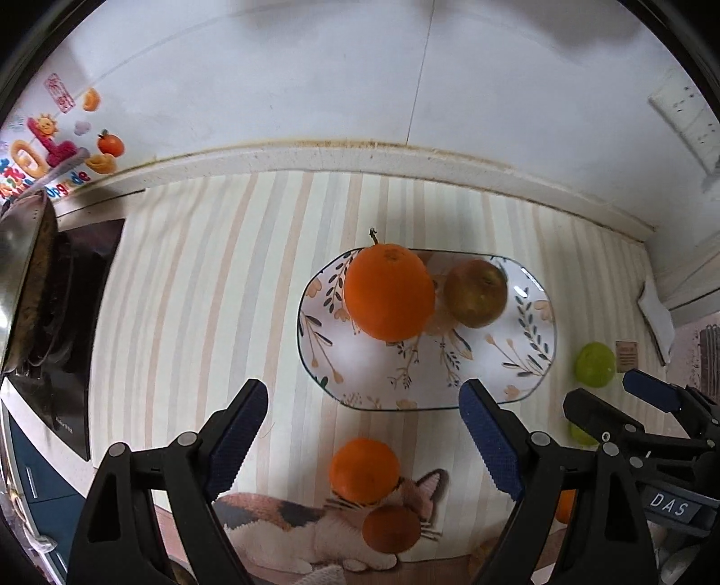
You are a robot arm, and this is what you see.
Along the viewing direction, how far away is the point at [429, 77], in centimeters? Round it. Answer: ~20 cm
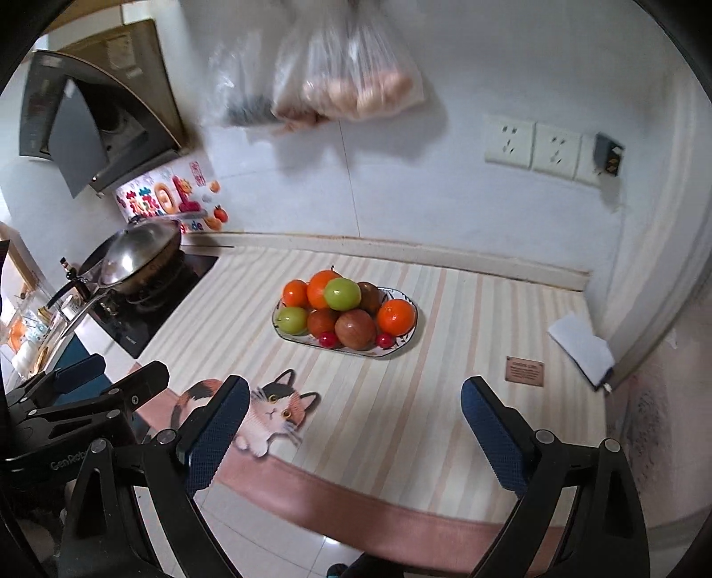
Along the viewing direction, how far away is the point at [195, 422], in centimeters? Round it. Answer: ~8 cm
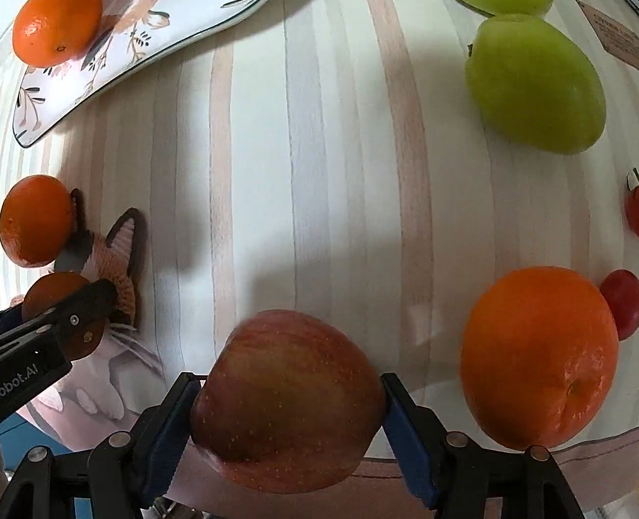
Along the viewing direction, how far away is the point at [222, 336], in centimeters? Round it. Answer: ~15 cm
